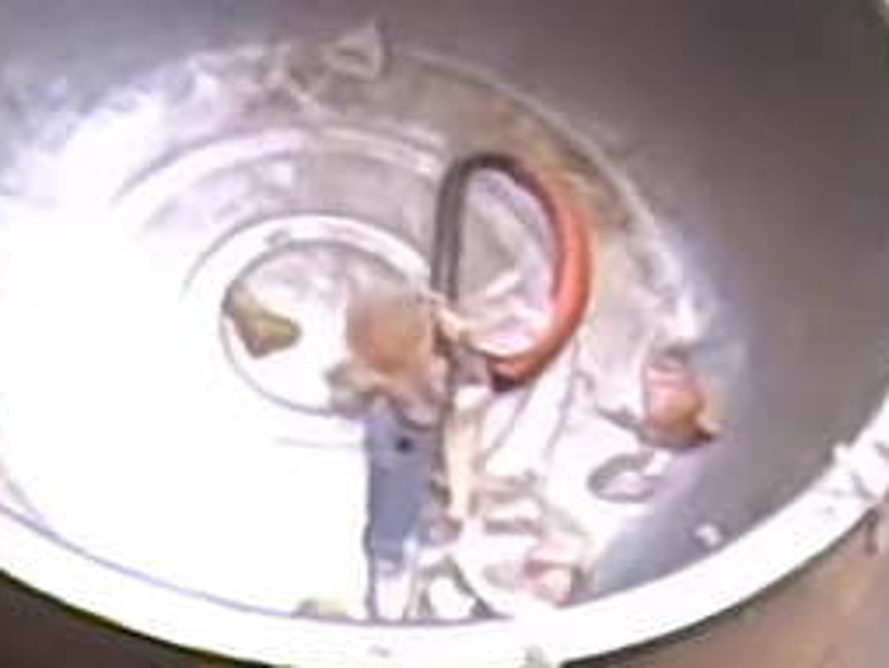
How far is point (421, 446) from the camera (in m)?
0.670
